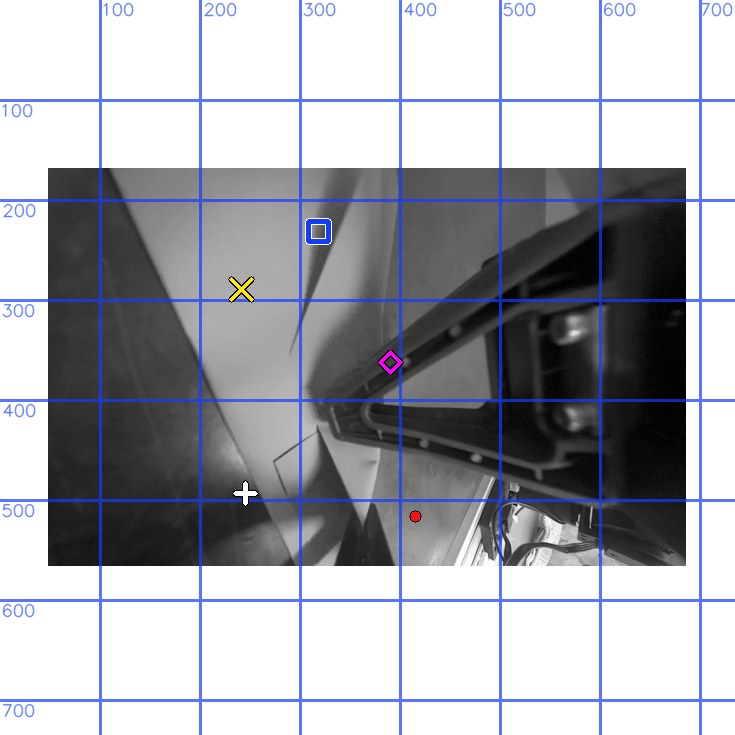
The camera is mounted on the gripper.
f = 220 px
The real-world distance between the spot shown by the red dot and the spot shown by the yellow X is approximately 0.150m.
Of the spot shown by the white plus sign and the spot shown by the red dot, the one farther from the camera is the spot shown by the red dot.
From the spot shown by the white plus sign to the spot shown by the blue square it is 0.082m.
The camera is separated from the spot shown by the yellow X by 0.062m.
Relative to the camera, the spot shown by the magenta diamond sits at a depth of 0.065m.
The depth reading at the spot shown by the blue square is 0.072m.
